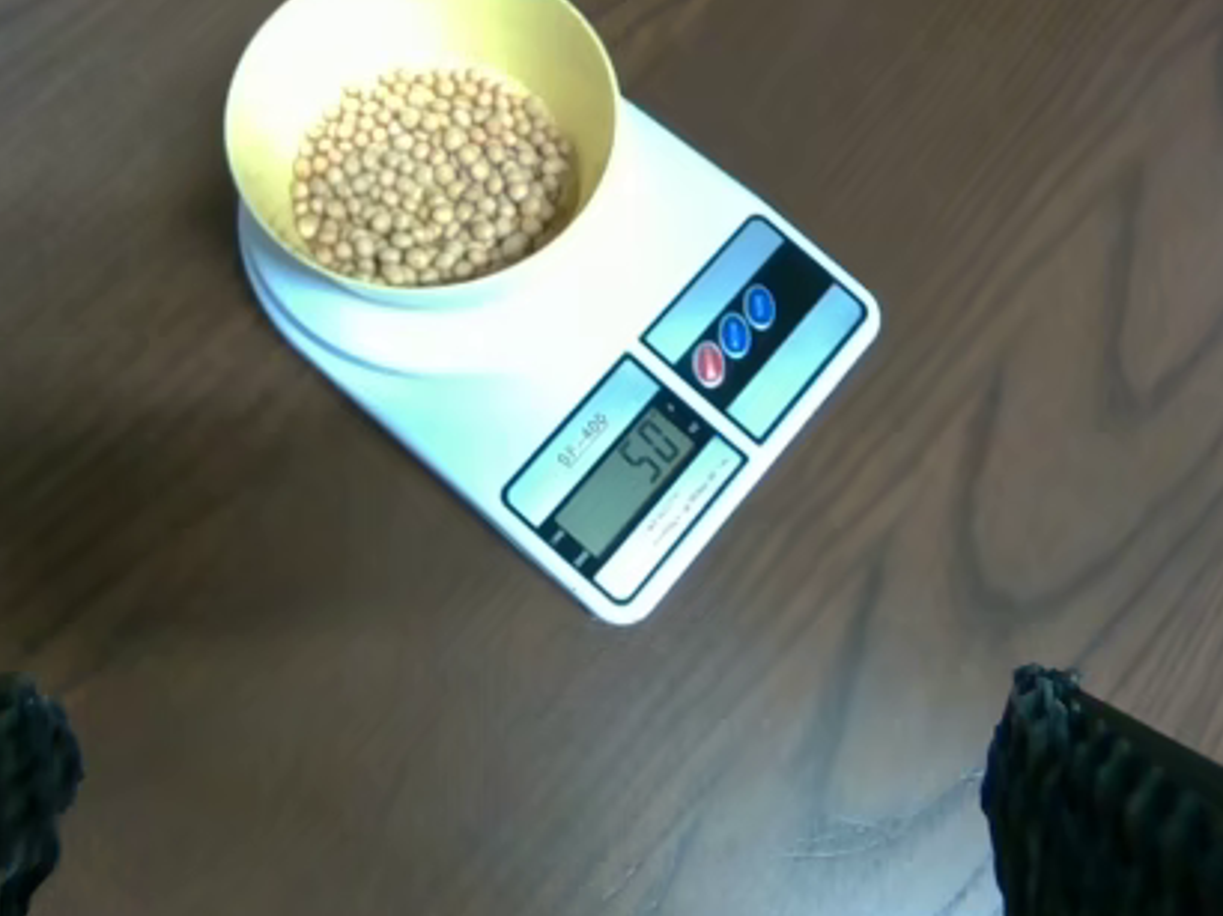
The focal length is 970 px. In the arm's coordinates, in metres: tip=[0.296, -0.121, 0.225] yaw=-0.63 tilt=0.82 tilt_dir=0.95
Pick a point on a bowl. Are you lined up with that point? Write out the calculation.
Bowl: pixel (428, 7)
Spot straight below the gripper: (535, 757)
Offset right in the image ≈ -0.038 m
Offset up in the image ≈ 0.234 m
Image right, in the arm's axes = (cos(yaw), sin(yaw)) = (cos(-0.63), sin(-0.63)) = (0.808, -0.589)
Image up, in the arm's axes = (-sin(yaw), cos(yaw)) = (0.589, 0.808)
Move = offset right · image right + offset up · image up = -0.038 · (0.808, -0.589) + 0.234 · (0.589, 0.808) = (0.107, 0.211) m
Goal = tip + move = (0.296, -0.121) + (0.107, 0.211) = (0.403, 0.090) m
Distance to move = √(0.107² + 0.211²) = 0.237 m
Lined up (within 0.02 m)? 0.237 ≥ 0.02, so no
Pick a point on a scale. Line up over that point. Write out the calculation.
Scale: pixel (607, 395)
Spot straight below the gripper: (535, 757)
Offset right in the image ≈ 0.022 m
Offset up in the image ≈ 0.115 m
Image right, in the arm's axes = (cos(yaw), sin(yaw)) = (cos(-0.63), sin(-0.63)) = (0.808, -0.589)
Image up, in the arm's axes = (-sin(yaw), cos(yaw)) = (0.589, 0.808)
Move = offset right · image right + offset up · image up = 0.022 · (0.808, -0.589) + 0.115 · (0.589, 0.808) = (0.086, 0.080) m
Goal = tip + move = (0.296, -0.121) + (0.086, 0.080) = (0.382, -0.041) m
Distance to move = √(0.086² + 0.080²) = 0.117 m
Lined up before moving (within 0.02 m)? 0.117 ≥ 0.02, so no
